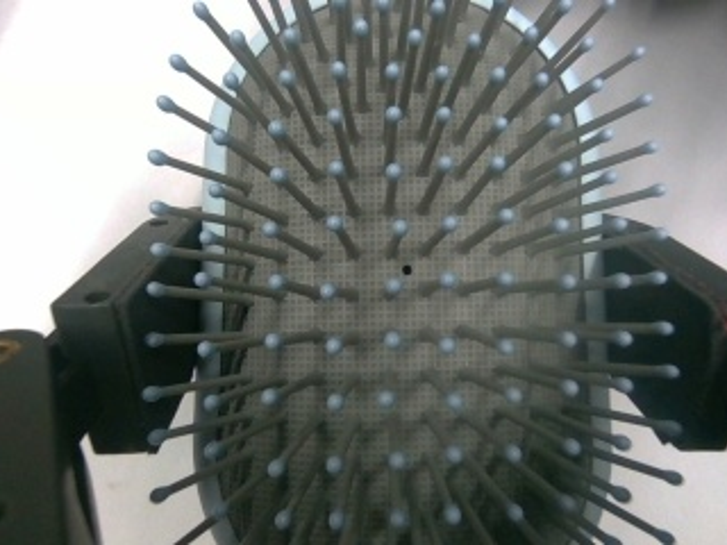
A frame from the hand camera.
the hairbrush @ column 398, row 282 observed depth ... 8.7 centimetres
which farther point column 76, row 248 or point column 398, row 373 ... Point column 76, row 248
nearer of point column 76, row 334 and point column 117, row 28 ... Point column 76, row 334
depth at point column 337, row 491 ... 8.6 centimetres
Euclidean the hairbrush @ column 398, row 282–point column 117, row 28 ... 12.0 centimetres
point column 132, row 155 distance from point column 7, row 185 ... 3.7 centimetres
